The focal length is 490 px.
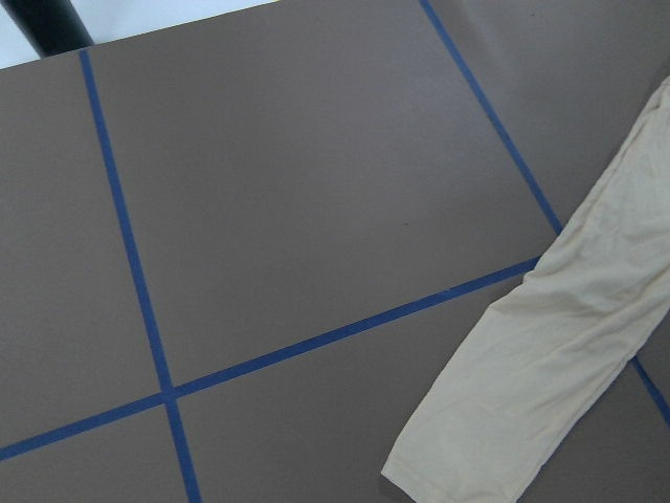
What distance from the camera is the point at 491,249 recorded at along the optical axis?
46.6 centimetres

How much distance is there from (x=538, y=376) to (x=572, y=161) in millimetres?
227

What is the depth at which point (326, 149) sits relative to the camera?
502mm

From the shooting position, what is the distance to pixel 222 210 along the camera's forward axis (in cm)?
47.7

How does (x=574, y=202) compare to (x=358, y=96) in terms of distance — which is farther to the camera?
(x=358, y=96)

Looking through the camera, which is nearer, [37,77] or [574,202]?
[574,202]

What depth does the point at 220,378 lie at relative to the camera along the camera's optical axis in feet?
1.379

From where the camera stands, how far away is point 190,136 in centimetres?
50.6

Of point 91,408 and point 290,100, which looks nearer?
point 91,408

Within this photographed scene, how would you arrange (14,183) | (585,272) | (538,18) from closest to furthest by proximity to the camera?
(585,272) → (14,183) → (538,18)

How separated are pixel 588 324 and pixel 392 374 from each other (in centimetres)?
18.5

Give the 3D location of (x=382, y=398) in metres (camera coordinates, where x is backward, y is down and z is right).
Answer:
(-0.417, 0.124, 0.041)

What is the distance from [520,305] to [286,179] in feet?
0.835

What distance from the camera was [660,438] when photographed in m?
0.406

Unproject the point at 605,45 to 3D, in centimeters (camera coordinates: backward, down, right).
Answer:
(-55.6, -23.9, 31.1)

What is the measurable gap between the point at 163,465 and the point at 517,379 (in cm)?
30.5

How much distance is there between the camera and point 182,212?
1.560 feet

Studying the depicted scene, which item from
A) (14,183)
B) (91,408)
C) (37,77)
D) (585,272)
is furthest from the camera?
(37,77)

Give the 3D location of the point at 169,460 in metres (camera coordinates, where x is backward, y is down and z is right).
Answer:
(-0.397, 0.169, -0.136)

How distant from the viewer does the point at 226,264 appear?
0.457 meters

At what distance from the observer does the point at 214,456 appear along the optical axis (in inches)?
15.69

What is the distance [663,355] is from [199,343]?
41.3 centimetres

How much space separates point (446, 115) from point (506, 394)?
288 millimetres
